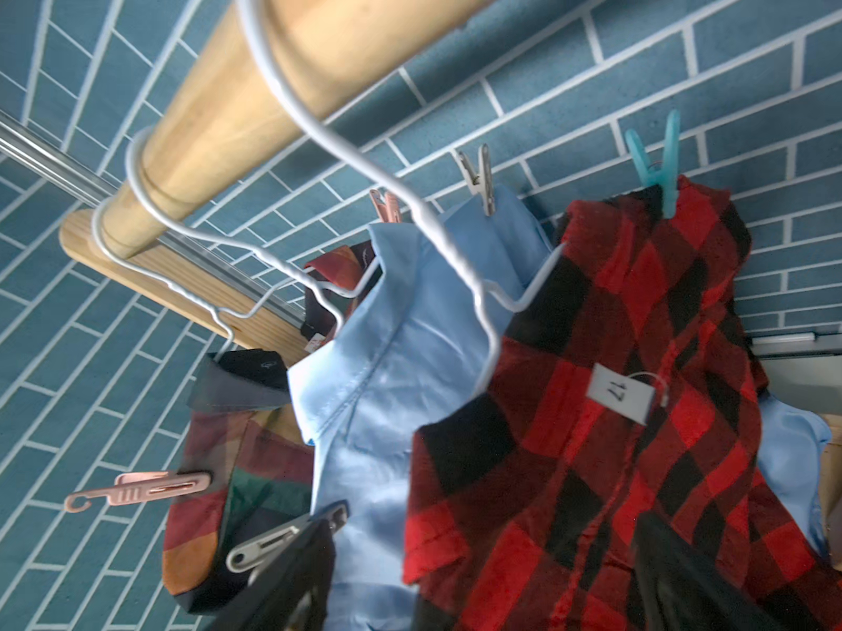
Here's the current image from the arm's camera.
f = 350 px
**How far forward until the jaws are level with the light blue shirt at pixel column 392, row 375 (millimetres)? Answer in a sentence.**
Depth-wise, along the approach, the light blue shirt at pixel column 392, row 375 lies in front of the fingers by 123 mm.

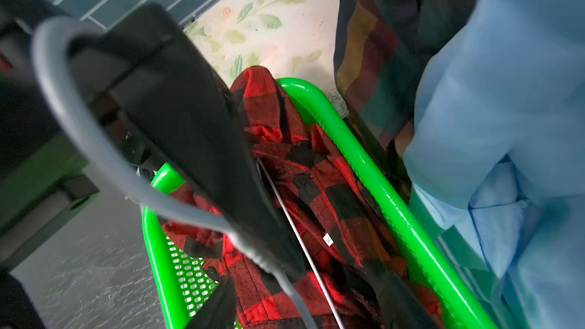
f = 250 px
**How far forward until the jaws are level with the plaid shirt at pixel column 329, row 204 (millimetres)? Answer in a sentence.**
Depth-wise, along the approach, the plaid shirt at pixel column 329, row 204 lies in front of the fingers by 114 mm.

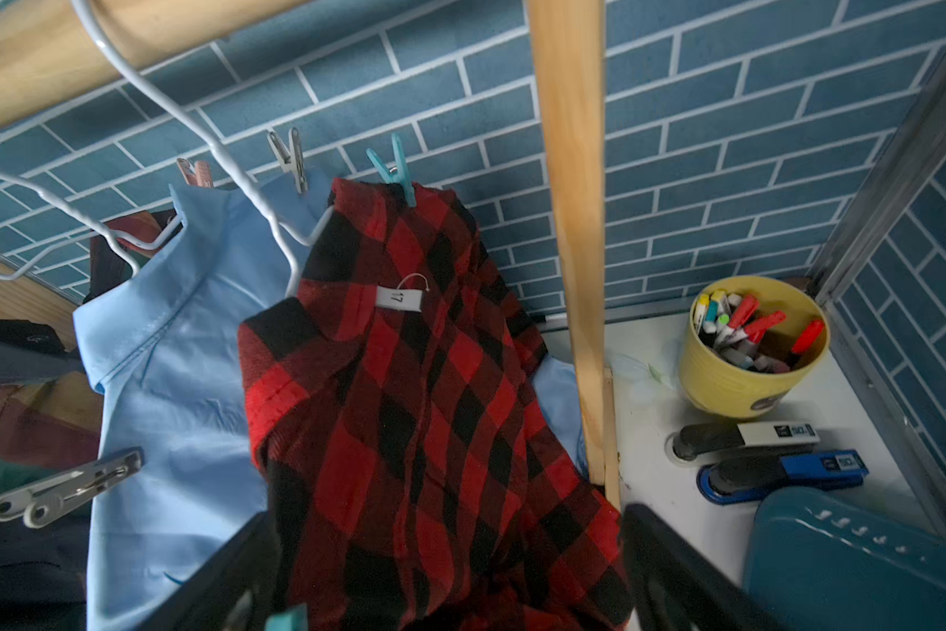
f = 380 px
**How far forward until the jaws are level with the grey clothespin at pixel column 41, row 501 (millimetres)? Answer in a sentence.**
Depth-wise, along the approach, the grey clothespin at pixel column 41, row 501 lies in front of the fingers by 54 mm.

